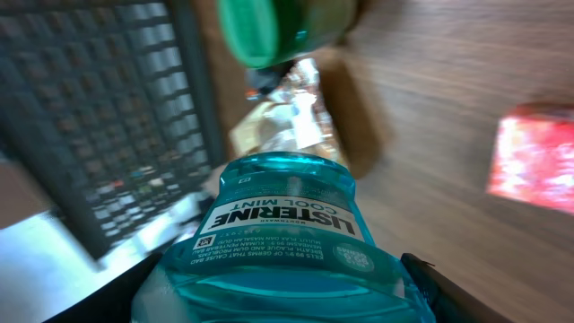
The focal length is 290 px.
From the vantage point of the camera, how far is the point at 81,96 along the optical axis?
0.349 m

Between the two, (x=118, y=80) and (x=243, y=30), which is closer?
(x=243, y=30)

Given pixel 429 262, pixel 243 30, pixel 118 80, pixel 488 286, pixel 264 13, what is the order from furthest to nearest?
1. pixel 118 80
2. pixel 429 262
3. pixel 488 286
4. pixel 243 30
5. pixel 264 13

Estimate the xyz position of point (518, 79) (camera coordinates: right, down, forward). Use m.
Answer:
(0.136, -0.047, 0.167)

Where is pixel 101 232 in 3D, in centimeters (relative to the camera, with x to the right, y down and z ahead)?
(-27.6, 10.9, 43.6)

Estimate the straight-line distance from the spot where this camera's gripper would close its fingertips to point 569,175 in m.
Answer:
0.150

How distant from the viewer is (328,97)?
29.0 cm

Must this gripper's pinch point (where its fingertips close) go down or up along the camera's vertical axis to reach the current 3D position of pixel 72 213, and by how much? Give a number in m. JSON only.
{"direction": "down", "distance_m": 0.037}

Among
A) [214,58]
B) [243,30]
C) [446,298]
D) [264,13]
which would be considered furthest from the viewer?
[214,58]

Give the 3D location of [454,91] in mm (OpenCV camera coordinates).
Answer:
(116, -48, 197)

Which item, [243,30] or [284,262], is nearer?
[284,262]

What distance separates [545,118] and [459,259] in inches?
6.16

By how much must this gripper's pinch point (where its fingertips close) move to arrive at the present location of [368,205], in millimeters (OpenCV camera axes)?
(92, 14, 223)

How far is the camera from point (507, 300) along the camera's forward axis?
9.41 inches

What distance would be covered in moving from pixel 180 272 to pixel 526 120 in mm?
179

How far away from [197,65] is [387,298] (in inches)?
17.81

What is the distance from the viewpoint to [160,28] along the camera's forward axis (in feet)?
1.269

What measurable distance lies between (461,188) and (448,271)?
0.097 meters

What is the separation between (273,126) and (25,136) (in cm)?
27.8

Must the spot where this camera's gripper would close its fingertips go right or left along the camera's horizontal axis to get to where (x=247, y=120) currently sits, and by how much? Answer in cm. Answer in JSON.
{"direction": "left", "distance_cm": 5.3}

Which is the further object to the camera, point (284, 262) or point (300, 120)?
point (300, 120)

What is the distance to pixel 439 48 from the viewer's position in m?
0.192

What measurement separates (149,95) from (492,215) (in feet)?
1.379

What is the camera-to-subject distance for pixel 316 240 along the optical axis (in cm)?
7.6

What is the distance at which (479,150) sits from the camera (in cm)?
20.2

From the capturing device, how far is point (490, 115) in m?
0.187

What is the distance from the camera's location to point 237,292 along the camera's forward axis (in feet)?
0.208
